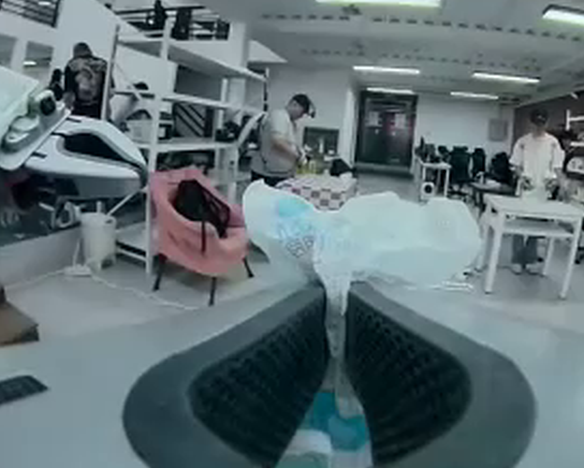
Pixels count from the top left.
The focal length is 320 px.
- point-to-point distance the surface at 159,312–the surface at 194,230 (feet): 2.3
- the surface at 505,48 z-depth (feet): 14.0
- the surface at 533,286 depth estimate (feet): 9.8
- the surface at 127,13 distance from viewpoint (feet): 26.9
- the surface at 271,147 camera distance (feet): 11.1
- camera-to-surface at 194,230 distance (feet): 8.0
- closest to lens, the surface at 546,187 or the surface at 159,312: surface at 159,312
